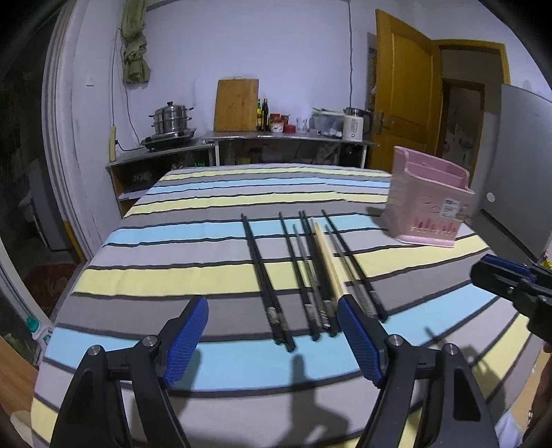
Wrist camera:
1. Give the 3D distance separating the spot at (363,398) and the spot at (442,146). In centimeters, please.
Looks like 380.2 centimeters.
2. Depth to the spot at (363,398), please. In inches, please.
Around 4.6 inches.
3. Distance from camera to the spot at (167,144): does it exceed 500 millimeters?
yes
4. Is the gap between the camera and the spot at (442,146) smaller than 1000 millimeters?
no
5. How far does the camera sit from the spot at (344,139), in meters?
I'd estimate 1.233 meters.
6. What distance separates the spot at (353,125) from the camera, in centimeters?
Somewhere near 118.7 centimeters.
